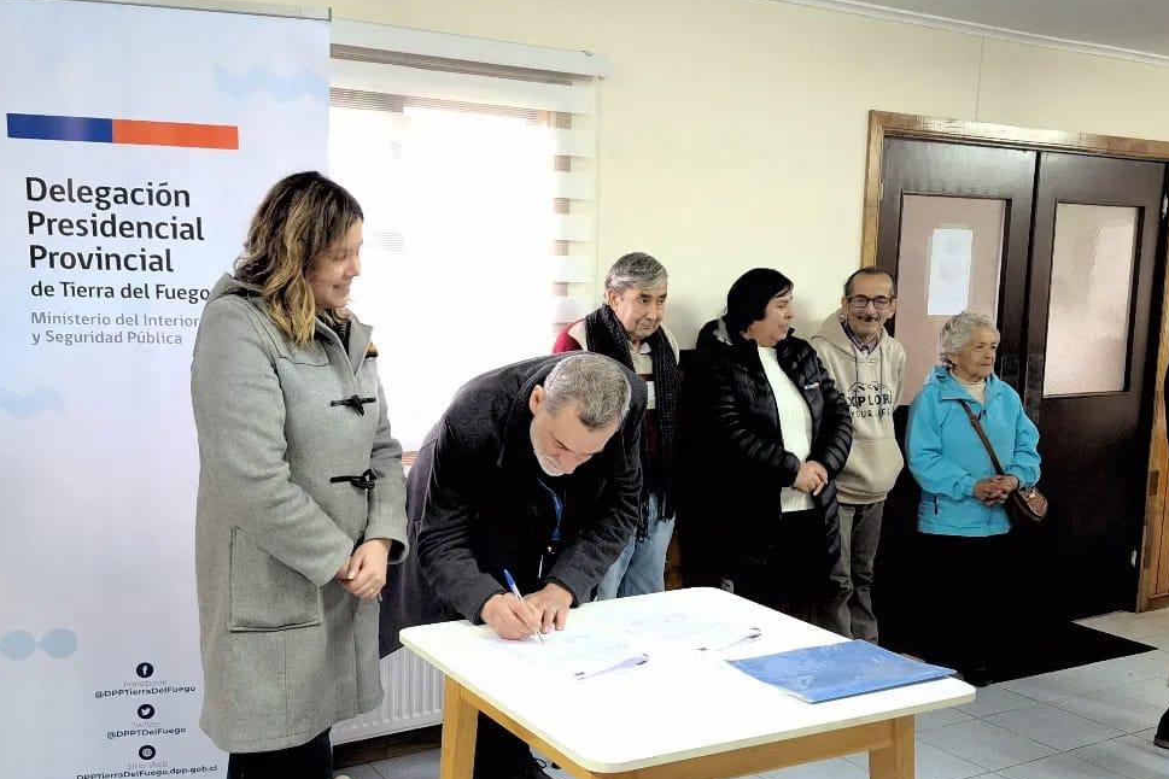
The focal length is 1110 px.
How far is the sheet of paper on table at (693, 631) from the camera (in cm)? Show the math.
Opposite edges: (629, 623), (750, 641)
Actual size ~ 23.8 cm
Size in the image = sqrt((750 - 629)**2 + (641 - 623)**2) = 122 px
Distance = focal length * actual size / size in the image = 1110 * 23.8 / 122 = 216.5 cm
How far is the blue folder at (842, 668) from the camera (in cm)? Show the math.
Opposite edges: (730, 661), (955, 675)
Actual size ~ 39.0 cm
Size in the image = sqrt((955 - 730)**2 + (675 - 661)**2) = 225 px
Distance = focal length * actual size / size in the image = 1110 * 39.0 / 225 = 192.4 cm
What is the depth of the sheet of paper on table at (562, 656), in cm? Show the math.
Opposite edges: (498, 651), (648, 659)
Actual size ~ 27.3 cm
Size in the image = sqrt((648 - 498)**2 + (659 - 651)**2) = 150 px
Distance = focal length * actual size / size in the image = 1110 * 27.3 / 150 = 202.0 cm
